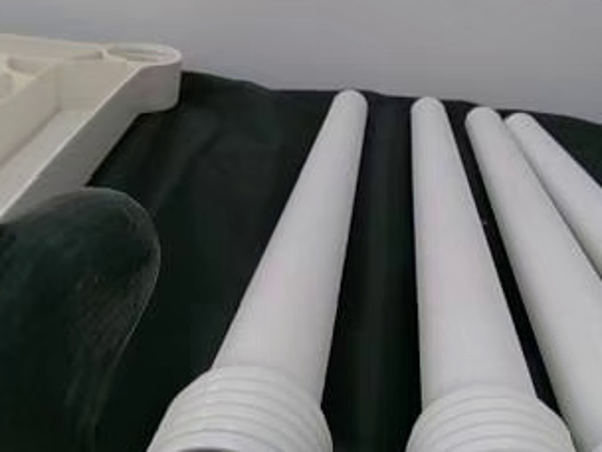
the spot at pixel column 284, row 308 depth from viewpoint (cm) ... 29
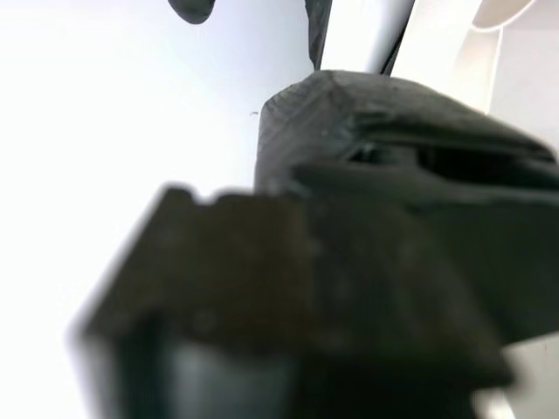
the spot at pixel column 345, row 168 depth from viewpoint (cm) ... 7
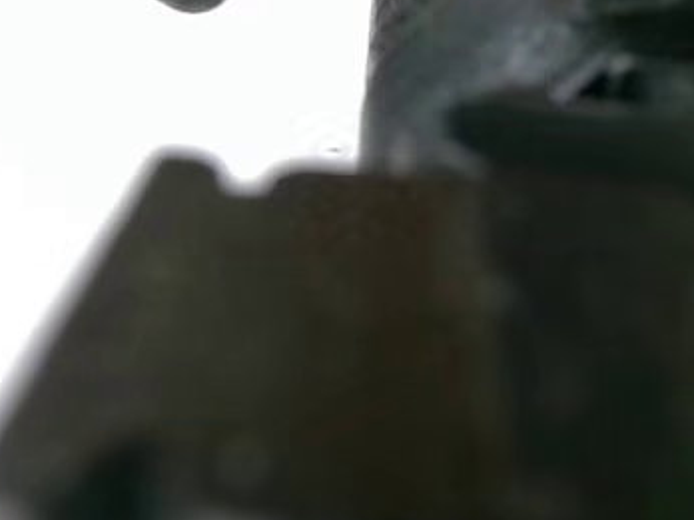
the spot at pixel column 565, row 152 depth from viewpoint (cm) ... 7
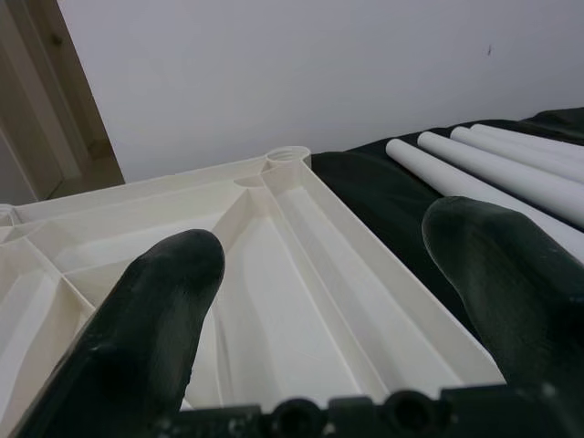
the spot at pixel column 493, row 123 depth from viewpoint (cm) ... 60
